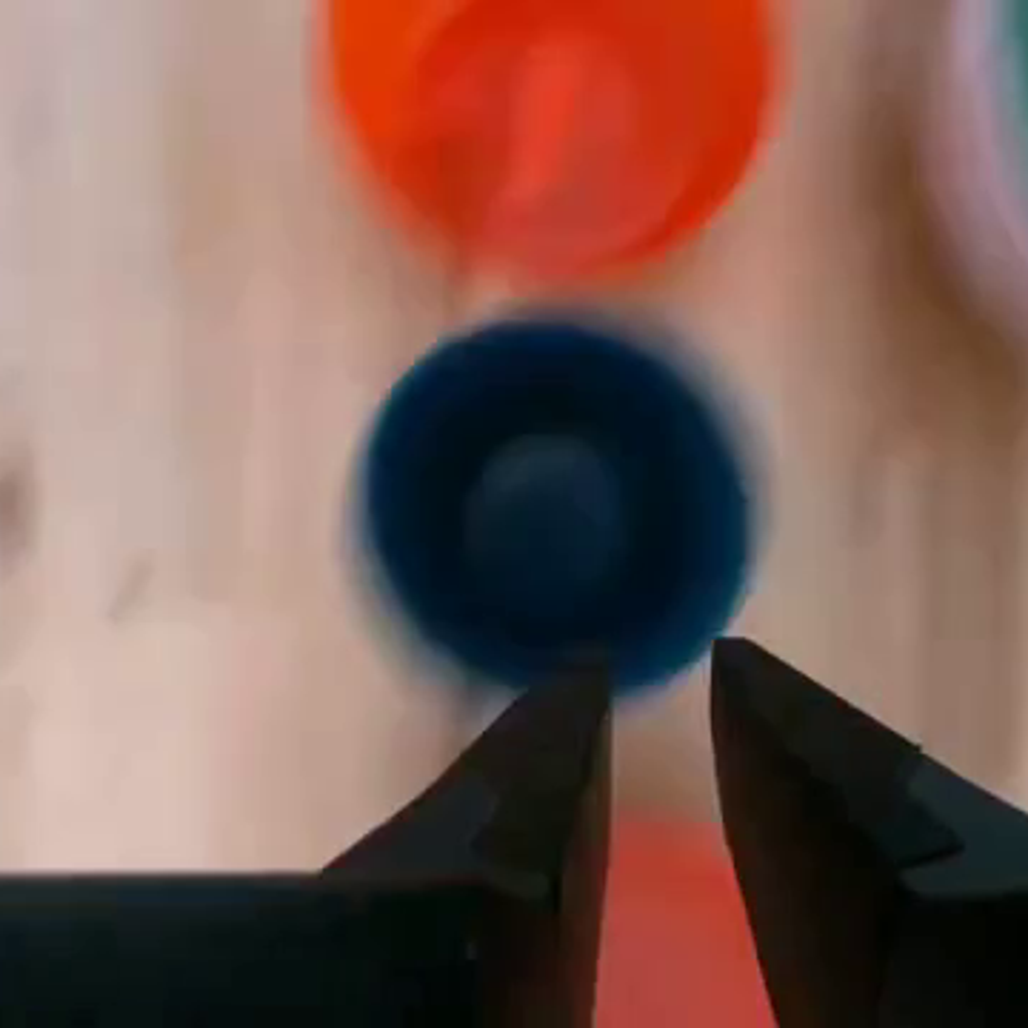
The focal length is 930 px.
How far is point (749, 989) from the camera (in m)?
0.270
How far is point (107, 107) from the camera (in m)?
0.271
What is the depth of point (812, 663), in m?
0.283
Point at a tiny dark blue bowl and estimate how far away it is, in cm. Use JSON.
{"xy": [552, 509], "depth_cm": 27.6}
